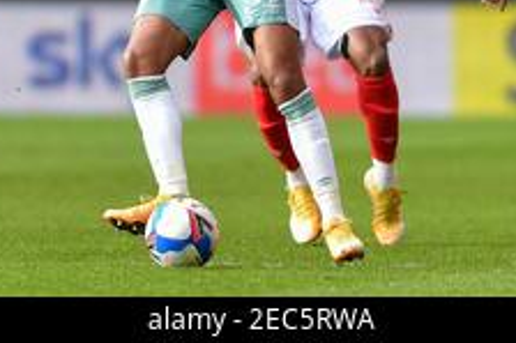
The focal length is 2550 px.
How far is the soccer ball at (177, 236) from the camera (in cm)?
841.4
